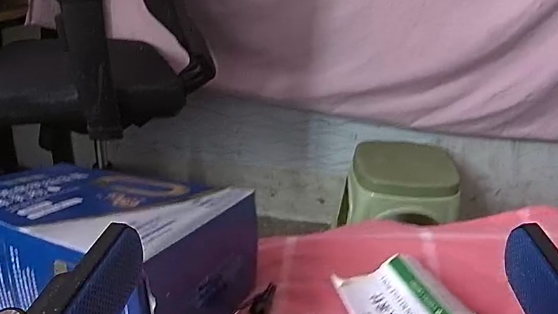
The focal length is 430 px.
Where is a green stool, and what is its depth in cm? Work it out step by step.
Pixel: (408, 183)
Edges: (346, 183), (459, 183)
Apparent span = 459 − 346 = 113 px
Real span ≈ 24.3 cm
Depth = focal length × real span ÷ apparent span = 430 × 24.3 ÷ 113 = 92.5 cm
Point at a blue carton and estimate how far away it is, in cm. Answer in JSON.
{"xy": [5, 234], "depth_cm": 16.7}
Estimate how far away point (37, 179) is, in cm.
25.9
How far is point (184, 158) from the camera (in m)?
1.201
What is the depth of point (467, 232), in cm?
33.0
